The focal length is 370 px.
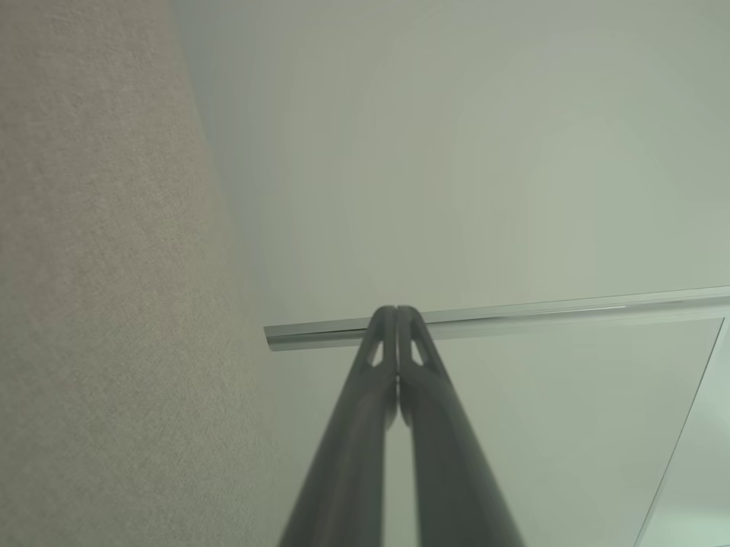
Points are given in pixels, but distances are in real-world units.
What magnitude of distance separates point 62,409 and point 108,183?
11.9 centimetres

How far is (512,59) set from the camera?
0.56 meters

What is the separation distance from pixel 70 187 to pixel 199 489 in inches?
7.96

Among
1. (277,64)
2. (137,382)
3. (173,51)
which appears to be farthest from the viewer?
(277,64)

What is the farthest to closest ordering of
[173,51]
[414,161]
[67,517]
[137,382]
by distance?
1. [414,161]
2. [173,51]
3. [137,382]
4. [67,517]

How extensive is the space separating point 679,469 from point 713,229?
72.1 centimetres

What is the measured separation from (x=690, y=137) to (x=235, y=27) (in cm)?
78.7

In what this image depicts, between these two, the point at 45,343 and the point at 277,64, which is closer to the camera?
the point at 45,343

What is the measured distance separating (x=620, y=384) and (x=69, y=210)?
1062mm

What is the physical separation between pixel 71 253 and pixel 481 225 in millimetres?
621

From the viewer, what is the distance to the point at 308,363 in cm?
81.9

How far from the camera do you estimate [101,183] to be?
8.21 inches

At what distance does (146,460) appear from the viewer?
0.684ft

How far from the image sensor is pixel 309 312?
30.01 inches

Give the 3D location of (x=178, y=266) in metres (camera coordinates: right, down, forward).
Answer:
(-0.131, -0.005, 0.273)

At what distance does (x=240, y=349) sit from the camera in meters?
0.36

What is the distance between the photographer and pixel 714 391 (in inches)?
34.11

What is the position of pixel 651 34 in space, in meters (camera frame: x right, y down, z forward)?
(0.459, -0.388, 0.543)

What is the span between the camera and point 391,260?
71.2 centimetres

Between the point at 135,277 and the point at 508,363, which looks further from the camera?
the point at 508,363

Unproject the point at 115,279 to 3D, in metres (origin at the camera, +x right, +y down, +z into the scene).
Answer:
(-0.134, 0.003, 0.209)

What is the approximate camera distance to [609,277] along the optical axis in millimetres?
727

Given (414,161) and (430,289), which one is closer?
(414,161)
